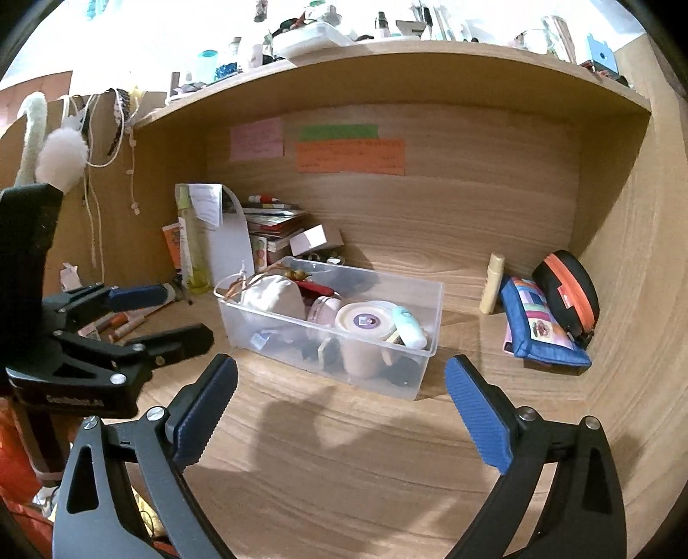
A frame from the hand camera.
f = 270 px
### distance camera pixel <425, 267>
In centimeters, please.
About 47.0 cm.

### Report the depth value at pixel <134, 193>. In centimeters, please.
Looks like 38.3 cm.

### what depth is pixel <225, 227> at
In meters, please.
It's about 0.444 m away.

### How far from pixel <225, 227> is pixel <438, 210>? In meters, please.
It's about 0.378 m.

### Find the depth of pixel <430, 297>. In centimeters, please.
Close to 36.6 cm.

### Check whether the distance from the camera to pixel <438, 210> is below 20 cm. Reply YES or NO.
NO

